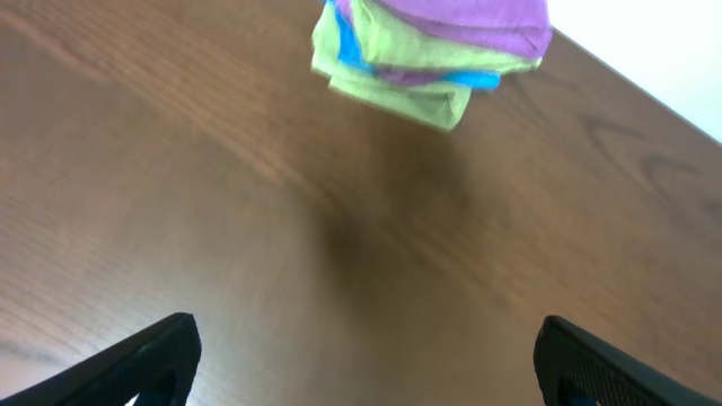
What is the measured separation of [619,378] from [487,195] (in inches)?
12.62

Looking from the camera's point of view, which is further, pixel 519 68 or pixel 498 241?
pixel 498 241

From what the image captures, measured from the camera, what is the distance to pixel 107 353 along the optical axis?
7.0cm

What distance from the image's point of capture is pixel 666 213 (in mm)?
439

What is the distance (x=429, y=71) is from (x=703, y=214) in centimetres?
41.7

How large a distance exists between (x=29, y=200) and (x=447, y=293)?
0.336 meters

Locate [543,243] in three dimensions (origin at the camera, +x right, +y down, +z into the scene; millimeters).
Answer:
(186, 41, 378)

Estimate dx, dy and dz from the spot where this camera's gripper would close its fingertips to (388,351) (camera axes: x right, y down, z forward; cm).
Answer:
(2.2, 9.0, 21.2)

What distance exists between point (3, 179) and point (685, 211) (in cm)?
68.4

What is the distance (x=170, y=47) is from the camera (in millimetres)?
317

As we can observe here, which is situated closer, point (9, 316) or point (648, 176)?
point (9, 316)

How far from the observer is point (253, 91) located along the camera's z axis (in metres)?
0.328

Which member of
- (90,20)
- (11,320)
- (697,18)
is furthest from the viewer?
(697,18)

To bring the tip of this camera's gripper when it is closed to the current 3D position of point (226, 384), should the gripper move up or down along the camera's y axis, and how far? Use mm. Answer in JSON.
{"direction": "down", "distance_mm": 99}

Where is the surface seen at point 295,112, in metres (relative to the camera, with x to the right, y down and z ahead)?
(-0.063, -0.084, 0.335)

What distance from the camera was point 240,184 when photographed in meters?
0.306

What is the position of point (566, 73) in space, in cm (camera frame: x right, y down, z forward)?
(25.1, -16.1, 44.9)

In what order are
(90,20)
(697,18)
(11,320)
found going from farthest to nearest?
1. (697,18)
2. (90,20)
3. (11,320)

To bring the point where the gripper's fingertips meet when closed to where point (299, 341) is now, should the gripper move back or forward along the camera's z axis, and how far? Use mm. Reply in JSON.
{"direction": "forward", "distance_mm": 194}

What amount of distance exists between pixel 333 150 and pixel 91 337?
0.758 ft

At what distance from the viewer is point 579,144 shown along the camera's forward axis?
42.6cm

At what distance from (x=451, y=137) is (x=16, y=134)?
36.5cm

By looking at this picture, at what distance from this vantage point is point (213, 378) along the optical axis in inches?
10.50

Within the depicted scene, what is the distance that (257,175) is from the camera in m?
0.312

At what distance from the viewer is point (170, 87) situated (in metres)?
0.308

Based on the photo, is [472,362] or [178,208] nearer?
[178,208]

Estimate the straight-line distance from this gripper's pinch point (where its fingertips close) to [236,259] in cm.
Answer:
22.0
